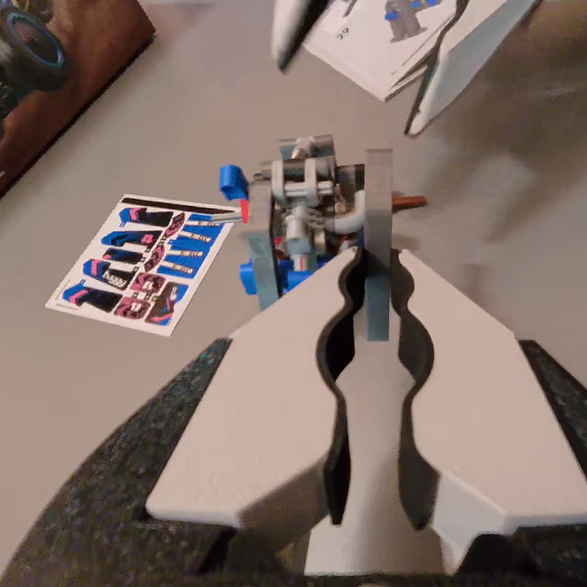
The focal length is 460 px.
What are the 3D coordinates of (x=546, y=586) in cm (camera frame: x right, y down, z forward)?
(3.0, 3.4, 4.8)

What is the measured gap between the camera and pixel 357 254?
126mm

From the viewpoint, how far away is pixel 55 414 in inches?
8.95

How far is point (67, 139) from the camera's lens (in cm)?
35.8

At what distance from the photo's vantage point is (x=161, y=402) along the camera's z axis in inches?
3.40

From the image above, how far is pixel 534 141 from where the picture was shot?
0.210 metres

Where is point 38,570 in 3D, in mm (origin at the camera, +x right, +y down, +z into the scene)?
(-31, 35, 64)

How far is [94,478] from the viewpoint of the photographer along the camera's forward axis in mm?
74

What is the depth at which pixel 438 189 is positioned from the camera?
216 mm

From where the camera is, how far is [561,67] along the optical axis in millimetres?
229

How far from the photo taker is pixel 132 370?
225 mm
